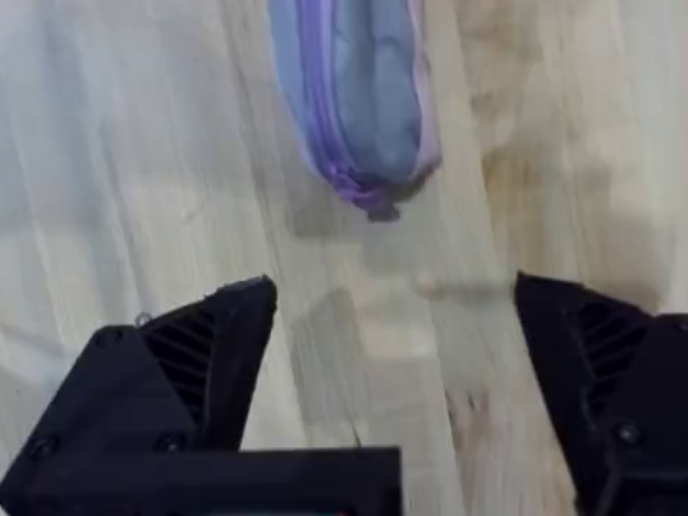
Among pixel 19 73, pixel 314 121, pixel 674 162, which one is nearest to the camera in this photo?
pixel 314 121

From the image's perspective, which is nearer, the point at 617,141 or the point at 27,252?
the point at 617,141

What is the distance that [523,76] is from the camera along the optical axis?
0.296 metres

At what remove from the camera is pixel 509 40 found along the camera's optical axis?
29.5 centimetres

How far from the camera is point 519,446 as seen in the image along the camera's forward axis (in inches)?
12.39

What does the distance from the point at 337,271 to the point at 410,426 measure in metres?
0.106

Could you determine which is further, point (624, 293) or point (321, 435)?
point (321, 435)

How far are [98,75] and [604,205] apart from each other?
0.316 meters

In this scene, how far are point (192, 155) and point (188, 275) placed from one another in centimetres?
7.5

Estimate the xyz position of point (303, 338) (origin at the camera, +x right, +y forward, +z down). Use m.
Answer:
(-0.025, 0.330, 0.050)

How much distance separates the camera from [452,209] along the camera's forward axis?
30.9cm

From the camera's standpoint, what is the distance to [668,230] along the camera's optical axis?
291 millimetres

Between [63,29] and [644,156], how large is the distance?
0.357 m

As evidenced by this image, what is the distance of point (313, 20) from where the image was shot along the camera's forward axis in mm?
217

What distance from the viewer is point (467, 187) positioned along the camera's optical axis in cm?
30.7

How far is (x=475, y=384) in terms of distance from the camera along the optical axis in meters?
0.316

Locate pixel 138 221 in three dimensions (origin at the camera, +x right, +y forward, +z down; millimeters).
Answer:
(-127, 340, -23)

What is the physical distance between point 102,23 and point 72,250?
14.1cm

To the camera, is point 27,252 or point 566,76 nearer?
point 566,76

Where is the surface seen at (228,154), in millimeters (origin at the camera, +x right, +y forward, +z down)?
(-70, 327, -64)

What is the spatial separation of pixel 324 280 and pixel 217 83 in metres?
0.136

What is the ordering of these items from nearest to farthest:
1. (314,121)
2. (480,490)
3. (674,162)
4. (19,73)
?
(314,121), (674,162), (480,490), (19,73)

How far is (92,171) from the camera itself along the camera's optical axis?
13.45 inches
